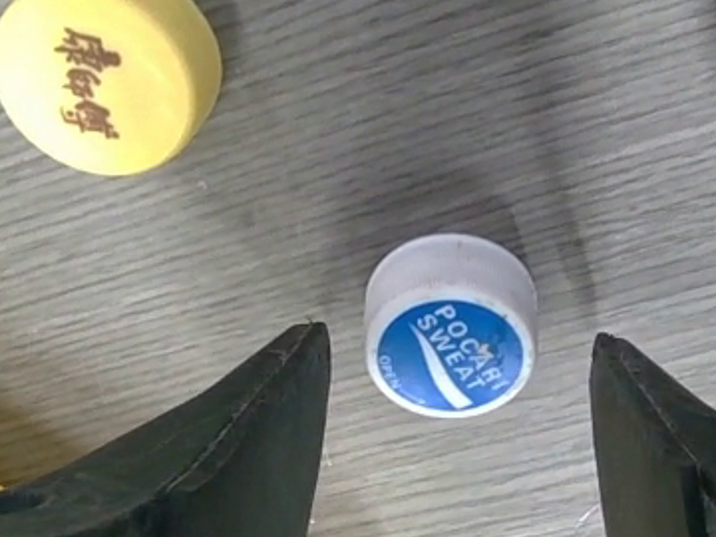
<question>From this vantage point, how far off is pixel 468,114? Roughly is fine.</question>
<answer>I'd estimate 13 cm.</answer>
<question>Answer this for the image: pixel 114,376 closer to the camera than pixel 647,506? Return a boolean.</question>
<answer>false</answer>
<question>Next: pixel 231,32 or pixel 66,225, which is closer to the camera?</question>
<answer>pixel 231,32</answer>
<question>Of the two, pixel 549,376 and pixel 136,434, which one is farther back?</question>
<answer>The farther one is pixel 549,376.</answer>
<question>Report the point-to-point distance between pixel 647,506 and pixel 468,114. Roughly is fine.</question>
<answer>They're about 7 cm apart.</answer>
